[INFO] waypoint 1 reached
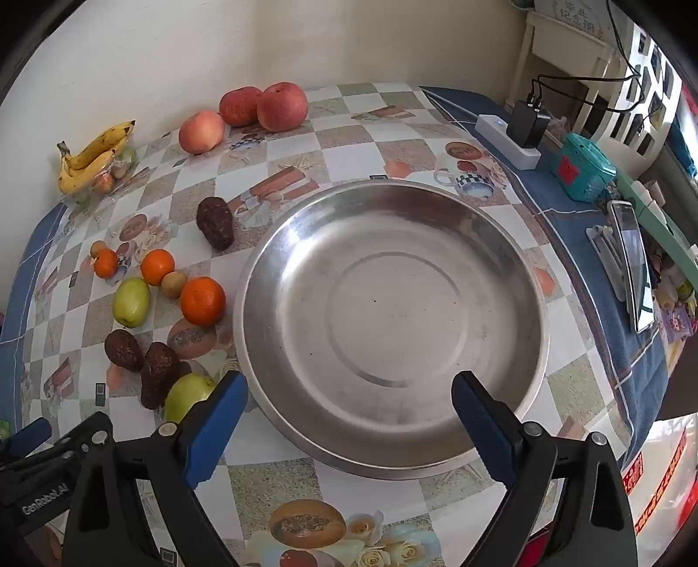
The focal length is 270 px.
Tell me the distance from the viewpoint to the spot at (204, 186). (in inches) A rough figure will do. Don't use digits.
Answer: eleven inches
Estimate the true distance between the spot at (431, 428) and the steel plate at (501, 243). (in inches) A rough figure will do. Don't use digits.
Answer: six inches
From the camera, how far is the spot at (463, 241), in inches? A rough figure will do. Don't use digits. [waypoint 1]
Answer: nine inches
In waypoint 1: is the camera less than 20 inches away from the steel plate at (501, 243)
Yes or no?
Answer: yes
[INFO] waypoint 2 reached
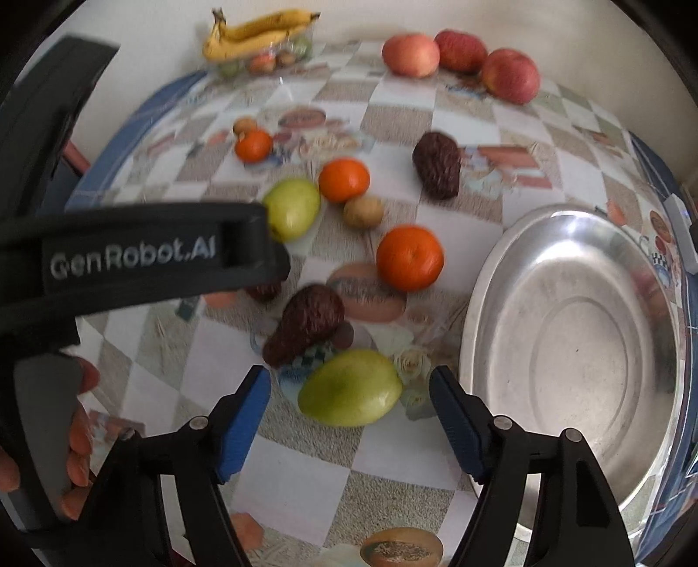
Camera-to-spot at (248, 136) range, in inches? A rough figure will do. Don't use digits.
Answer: eight inches
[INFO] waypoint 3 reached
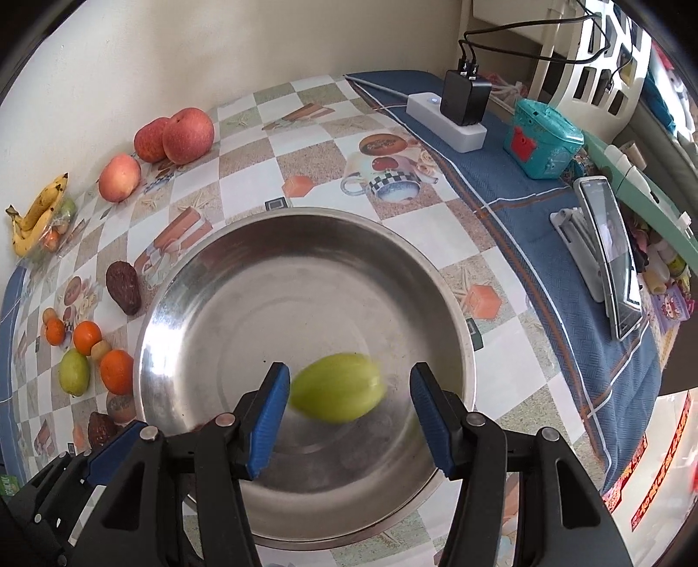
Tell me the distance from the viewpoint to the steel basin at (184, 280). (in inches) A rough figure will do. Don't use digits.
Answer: seven inches
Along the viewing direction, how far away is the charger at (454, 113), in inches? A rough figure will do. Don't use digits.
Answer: ten inches
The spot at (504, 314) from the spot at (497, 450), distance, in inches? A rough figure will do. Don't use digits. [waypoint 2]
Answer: four inches
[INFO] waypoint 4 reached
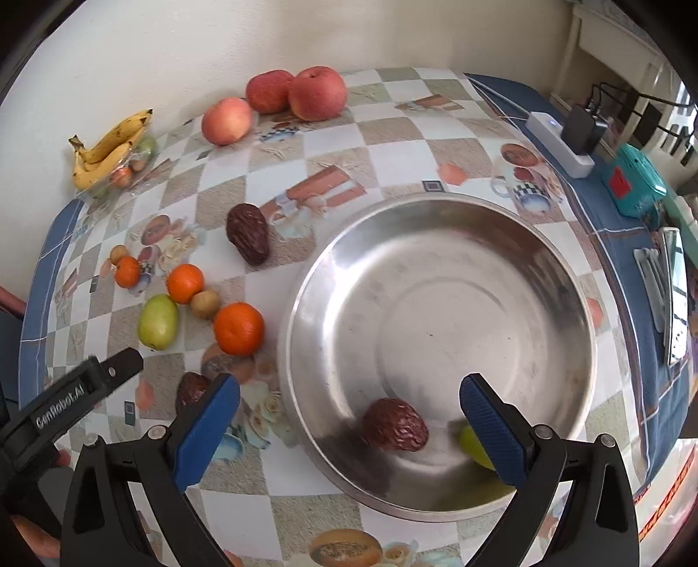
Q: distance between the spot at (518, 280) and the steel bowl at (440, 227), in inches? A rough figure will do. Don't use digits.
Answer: three inches
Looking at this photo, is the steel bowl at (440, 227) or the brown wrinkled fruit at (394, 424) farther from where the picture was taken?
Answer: the steel bowl
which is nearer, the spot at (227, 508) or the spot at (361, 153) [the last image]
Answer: the spot at (227, 508)
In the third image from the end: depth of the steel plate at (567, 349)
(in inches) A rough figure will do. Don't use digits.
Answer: six inches
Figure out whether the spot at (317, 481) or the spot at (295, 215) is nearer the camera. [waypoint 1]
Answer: the spot at (317, 481)
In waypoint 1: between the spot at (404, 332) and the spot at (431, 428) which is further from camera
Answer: the spot at (404, 332)
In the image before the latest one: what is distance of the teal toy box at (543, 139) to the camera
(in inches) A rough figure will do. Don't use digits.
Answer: eight inches
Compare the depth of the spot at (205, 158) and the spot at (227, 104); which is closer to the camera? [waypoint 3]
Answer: the spot at (205, 158)
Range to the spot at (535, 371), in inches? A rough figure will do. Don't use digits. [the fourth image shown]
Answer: seven inches
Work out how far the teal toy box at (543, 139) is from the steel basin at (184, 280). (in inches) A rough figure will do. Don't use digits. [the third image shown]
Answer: sixteen inches
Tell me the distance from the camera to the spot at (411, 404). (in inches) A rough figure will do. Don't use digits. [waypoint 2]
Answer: six inches
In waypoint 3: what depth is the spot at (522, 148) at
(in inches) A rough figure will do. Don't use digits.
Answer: ten inches
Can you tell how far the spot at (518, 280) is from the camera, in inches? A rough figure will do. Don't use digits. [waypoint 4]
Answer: eight inches
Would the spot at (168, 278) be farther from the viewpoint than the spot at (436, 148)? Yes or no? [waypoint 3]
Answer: no
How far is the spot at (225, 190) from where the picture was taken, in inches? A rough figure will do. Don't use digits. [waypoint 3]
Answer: ten inches
